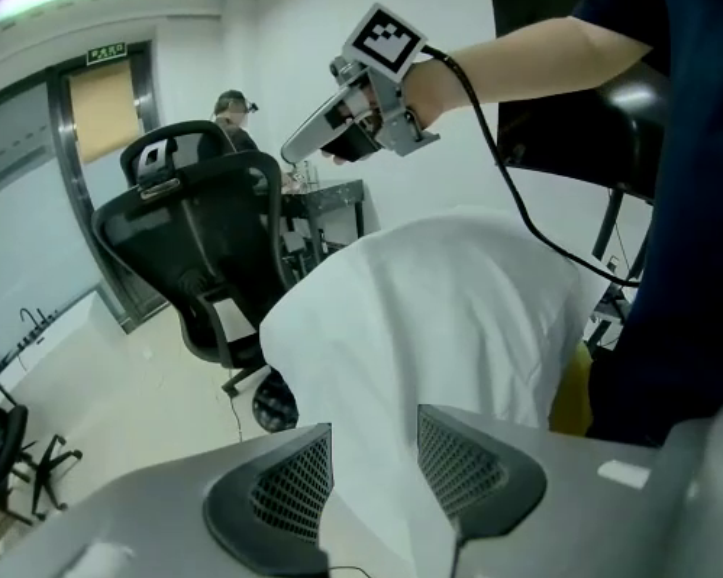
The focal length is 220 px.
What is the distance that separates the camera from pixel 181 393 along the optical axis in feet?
3.520

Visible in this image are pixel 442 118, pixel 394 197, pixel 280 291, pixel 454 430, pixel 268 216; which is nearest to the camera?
pixel 454 430

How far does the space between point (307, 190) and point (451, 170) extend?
0.826m

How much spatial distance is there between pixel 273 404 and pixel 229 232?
0.660 meters

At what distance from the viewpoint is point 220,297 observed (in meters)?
0.586

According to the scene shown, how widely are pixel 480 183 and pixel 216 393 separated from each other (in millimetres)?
1886

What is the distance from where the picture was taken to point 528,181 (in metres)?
0.860

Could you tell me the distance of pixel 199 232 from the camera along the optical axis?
51.1 cm

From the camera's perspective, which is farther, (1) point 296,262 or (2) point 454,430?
(1) point 296,262

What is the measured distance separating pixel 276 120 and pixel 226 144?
1.651 meters

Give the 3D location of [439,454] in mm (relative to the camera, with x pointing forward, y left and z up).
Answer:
(85, -37, -80)

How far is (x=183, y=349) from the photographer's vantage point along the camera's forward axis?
138.5 centimetres

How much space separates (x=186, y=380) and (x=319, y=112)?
165.3 centimetres

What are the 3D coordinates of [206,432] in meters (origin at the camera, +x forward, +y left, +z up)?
(0.877, 0.823, -0.731)

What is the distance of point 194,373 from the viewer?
1.203 metres

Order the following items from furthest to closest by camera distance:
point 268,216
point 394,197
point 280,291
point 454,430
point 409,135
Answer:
point 394,197, point 280,291, point 268,216, point 409,135, point 454,430

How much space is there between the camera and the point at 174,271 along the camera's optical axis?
55.7 cm

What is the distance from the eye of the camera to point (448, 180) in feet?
3.666

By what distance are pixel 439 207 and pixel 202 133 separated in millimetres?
1184

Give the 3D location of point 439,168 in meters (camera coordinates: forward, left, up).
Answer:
(1.112, -0.430, 0.683)

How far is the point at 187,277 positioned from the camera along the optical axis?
0.592 meters

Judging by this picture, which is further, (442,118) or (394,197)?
(394,197)

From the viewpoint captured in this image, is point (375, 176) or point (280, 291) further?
point (375, 176)
